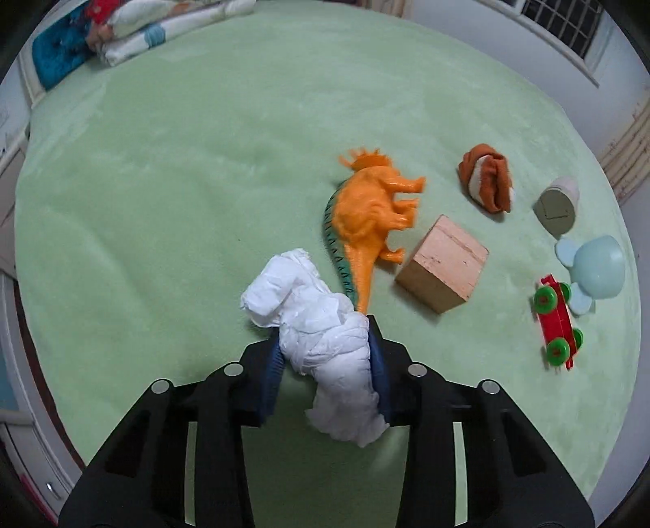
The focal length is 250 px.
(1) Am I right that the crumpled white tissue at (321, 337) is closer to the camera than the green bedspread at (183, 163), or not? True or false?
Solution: True.
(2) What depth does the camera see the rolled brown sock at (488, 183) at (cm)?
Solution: 15.7
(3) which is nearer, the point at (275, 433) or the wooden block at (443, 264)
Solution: point at (275, 433)
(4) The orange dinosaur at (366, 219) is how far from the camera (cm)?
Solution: 12.5
